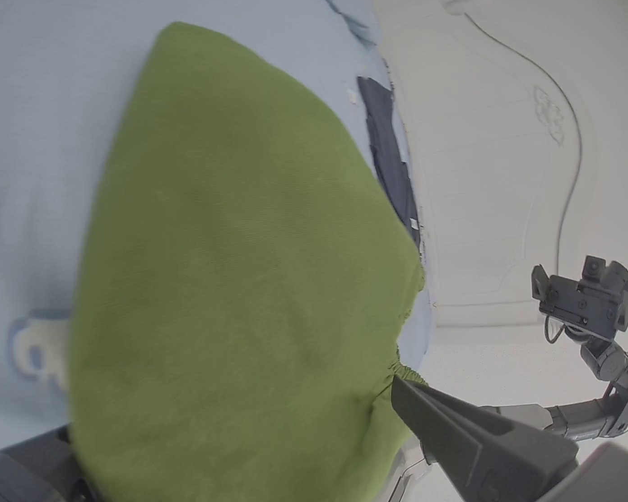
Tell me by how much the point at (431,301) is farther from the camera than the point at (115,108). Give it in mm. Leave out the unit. 709
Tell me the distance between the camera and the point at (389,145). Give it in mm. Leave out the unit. 460
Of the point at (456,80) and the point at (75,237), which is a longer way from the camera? point at (456,80)
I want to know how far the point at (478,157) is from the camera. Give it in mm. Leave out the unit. 696
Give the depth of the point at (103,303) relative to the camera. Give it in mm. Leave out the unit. 59
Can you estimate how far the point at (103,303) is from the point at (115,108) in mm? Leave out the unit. 77
